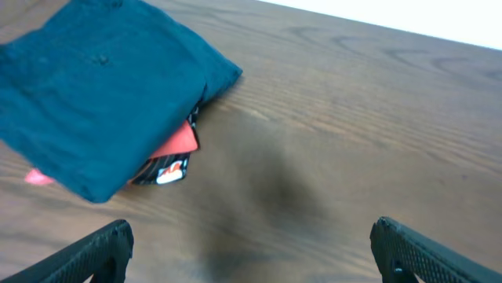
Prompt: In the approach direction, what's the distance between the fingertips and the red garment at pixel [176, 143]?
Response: roughly 210 millimetres

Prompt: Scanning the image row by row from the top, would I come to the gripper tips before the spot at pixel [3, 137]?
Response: nope

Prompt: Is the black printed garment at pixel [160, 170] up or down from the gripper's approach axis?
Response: down

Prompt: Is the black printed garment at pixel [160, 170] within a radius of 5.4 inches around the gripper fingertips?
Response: nope

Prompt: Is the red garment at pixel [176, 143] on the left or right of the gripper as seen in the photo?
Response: left

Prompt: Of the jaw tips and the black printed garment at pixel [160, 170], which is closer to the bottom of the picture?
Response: the jaw tips

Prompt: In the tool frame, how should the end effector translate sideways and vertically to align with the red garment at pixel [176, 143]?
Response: 93 millimetres to the left, then 67 millimetres down

